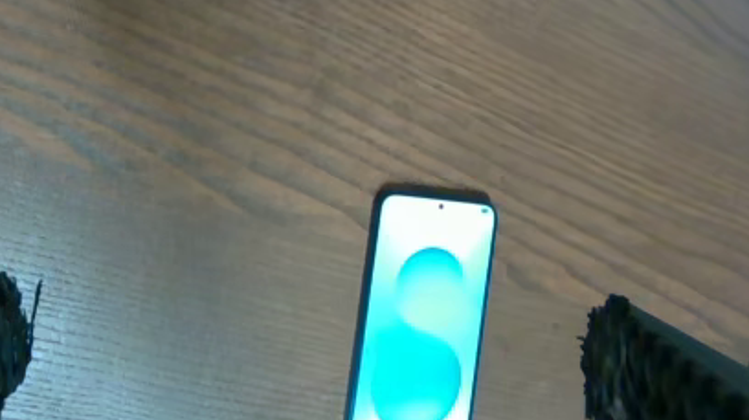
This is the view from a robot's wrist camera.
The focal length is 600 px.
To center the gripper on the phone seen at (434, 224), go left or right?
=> right
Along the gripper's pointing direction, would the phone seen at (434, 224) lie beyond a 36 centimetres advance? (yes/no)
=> no
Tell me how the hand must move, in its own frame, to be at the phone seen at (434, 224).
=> right 7.0 centimetres; down 11.9 centimetres; forward 19.6 centimetres
